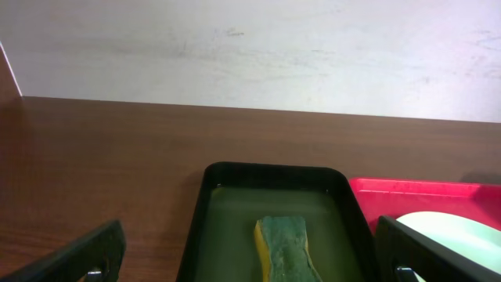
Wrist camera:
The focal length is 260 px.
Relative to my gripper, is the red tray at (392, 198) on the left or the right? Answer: Right
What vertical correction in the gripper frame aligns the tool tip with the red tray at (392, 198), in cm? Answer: Down by 16.3 cm
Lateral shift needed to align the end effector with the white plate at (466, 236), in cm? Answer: Right by 26.2 cm
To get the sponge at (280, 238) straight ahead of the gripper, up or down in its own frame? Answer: Down
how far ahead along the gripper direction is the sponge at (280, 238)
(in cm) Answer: 12.0 cm
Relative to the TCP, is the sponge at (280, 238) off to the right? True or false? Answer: True
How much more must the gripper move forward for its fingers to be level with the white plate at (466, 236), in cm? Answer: 15.3 cm
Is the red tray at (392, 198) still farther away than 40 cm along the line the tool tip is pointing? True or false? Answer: False
